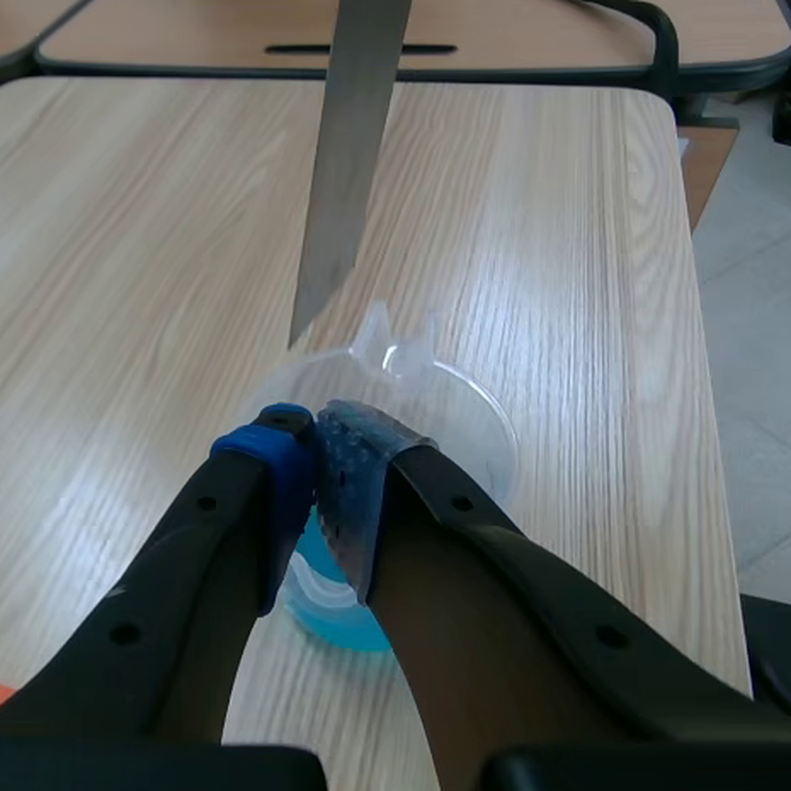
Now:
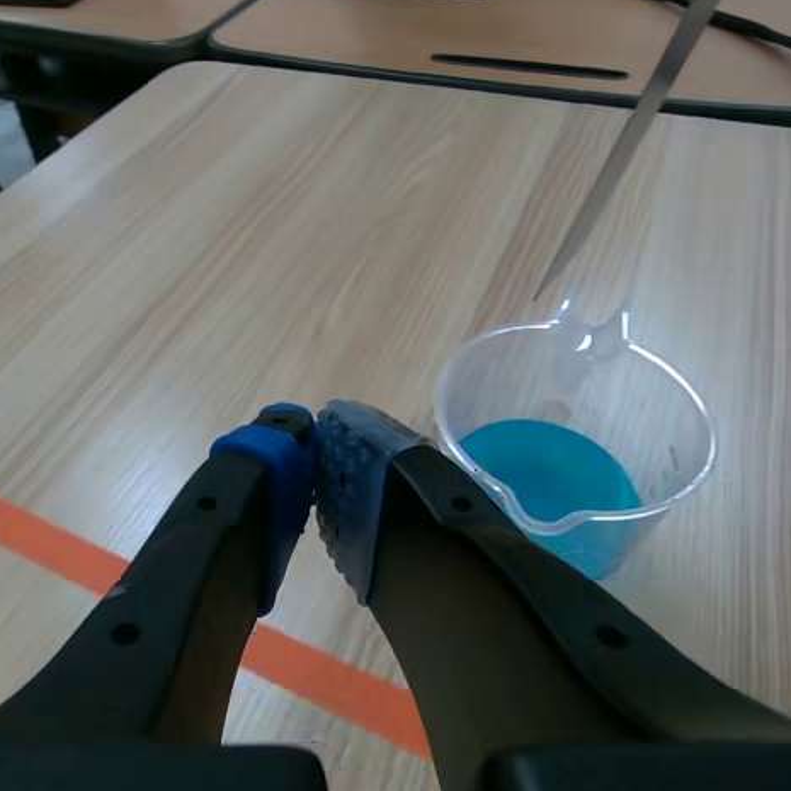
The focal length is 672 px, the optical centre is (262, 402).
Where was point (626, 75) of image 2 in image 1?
[456, 49]
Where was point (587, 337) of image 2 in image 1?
[395, 355]
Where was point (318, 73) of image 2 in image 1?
[150, 79]
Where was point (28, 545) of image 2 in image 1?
out of view
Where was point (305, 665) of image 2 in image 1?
hidden
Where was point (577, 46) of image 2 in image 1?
[408, 23]
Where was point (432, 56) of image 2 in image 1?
[266, 49]
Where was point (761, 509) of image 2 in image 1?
[605, 498]
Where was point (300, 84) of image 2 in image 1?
[131, 92]
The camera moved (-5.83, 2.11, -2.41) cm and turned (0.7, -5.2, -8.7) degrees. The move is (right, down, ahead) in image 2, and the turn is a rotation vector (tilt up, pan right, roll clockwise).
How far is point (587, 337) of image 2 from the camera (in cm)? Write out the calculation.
Match in image 1: (395, 355)
Lens distortion: small
Corrected for the turn = (395, 355) rotated by (-0.7, 5.2, 8.7) degrees = (465, 388)
Shift in x = 465 − 587 = -122 px
Pixels from centre = 465 − 262 = 203 px
Depth = (focal length × move right − pixels from centre × move ahead) ÷ shift = (672 × (-5.83) − 203 × (-2.41)) ÷ (-122) = (-3917.76 − (-489.23)) ÷ (-122) = -3428.53 ÷ (-122) = 28.1 cm
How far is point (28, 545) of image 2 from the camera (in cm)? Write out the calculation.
Match in image 1: out of view, so can't triangulate
Estimated depth ≈ 32.1 cm
